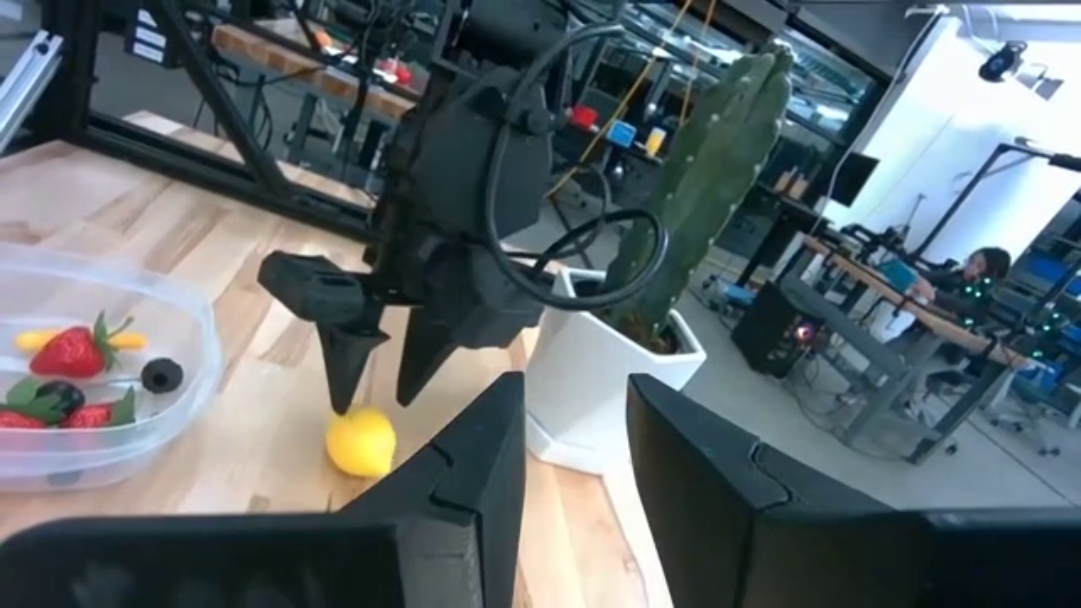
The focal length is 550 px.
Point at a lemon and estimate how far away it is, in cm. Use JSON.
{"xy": [360, 443], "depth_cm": 36.0}
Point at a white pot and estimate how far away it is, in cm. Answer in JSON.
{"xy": [590, 389], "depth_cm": 44.8}
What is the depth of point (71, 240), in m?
0.458
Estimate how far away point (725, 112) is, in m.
0.376
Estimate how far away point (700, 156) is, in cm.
39.1
